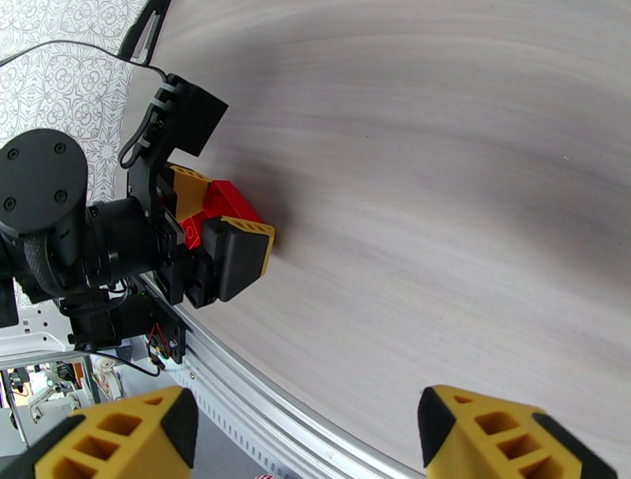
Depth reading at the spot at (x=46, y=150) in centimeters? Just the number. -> 11.1
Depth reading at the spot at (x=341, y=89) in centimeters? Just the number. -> 22.4
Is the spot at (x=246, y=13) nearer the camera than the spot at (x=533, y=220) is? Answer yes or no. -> no
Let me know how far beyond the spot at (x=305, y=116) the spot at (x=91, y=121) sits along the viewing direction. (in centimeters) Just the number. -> 29.3
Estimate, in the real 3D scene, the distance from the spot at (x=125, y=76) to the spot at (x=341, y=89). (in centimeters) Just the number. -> 59.7
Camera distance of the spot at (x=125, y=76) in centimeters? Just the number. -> 55.9
